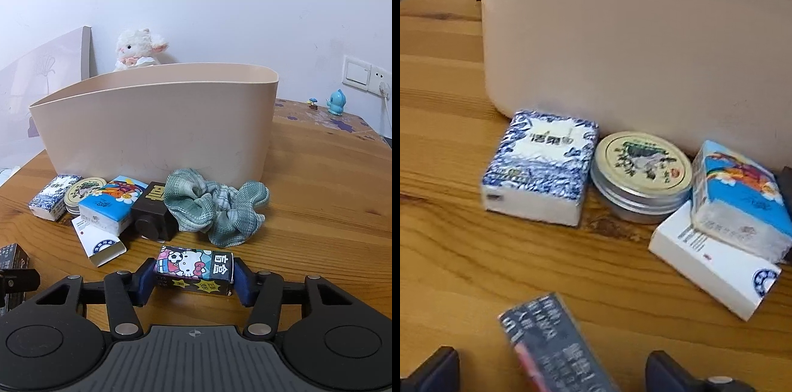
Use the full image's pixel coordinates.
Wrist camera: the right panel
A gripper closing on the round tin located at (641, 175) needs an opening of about 51 mm.
